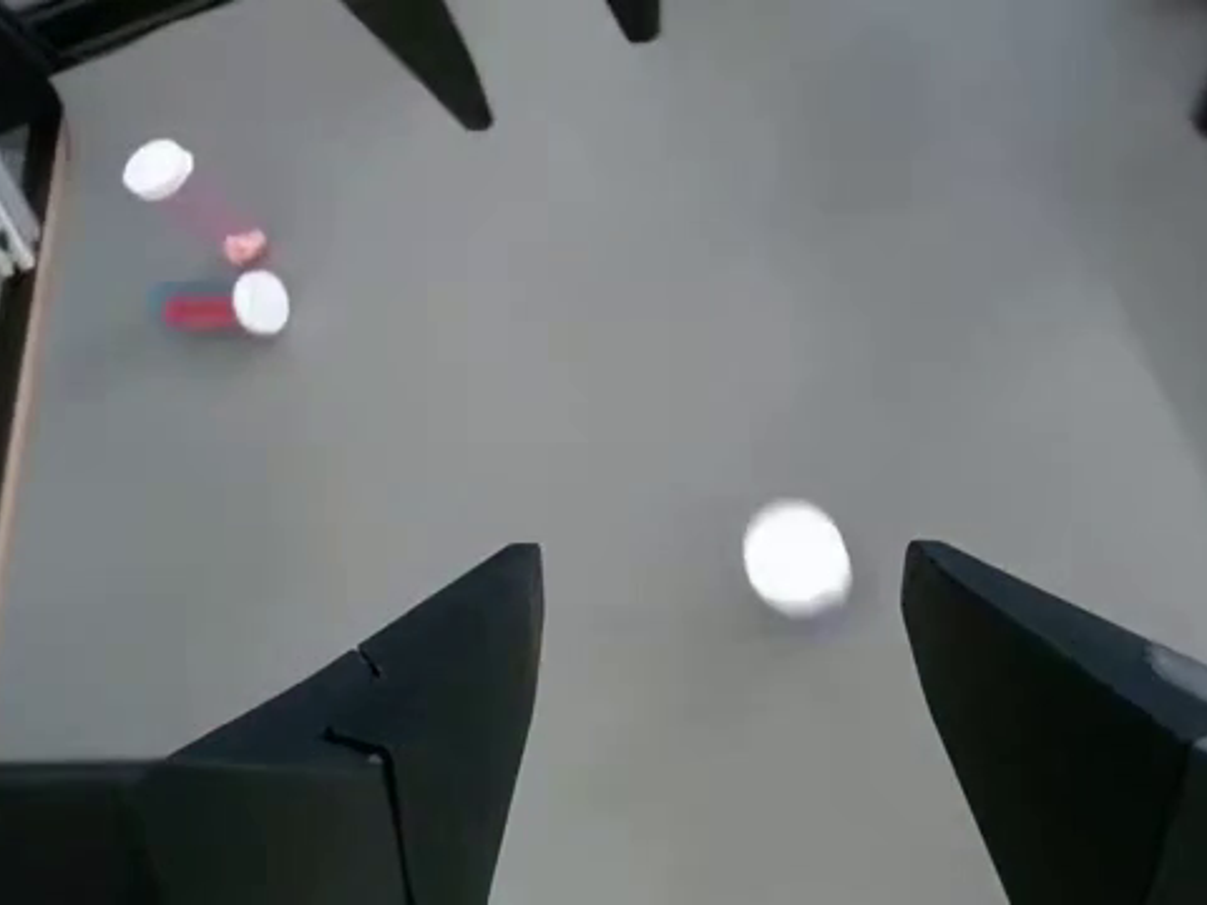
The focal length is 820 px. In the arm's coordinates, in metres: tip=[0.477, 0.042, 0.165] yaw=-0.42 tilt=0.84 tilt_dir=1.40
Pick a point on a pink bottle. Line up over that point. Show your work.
Pink bottle: at (157, 177)
Spot straight below the gripper: (838, 733)
Error right in the image ~ -0.245 m
Error up in the image ~ 0.209 m
Image right, in the arm's axes = (cos(yaw), sin(yaw)) = (cos(-0.42), sin(-0.42)) = (0.913, -0.408)
Image up, in the arm's axes = (-sin(yaw), cos(yaw)) = (0.408, 0.913)
Move = error right * image right + error up * image up = -0.245 * (0.913, -0.408) + 0.209 * (0.408, 0.913) = (-0.138, 0.291) m
Target = tip + move = (0.477, 0.042) + (-0.138, 0.291) = (0.339, 0.333) m
Distance to move = sqrt((-0.138)**2 + 0.291**2) = 0.322 m
Already lined up (within 0.02 m)? 0.322 >= 0.02, so no
